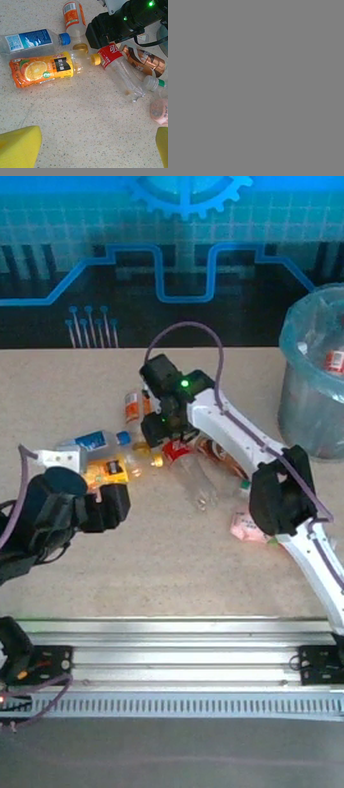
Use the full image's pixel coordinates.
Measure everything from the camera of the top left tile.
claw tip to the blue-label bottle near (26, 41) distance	28.4 cm
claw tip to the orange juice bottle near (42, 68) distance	22.9 cm
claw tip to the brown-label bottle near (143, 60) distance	33.9 cm
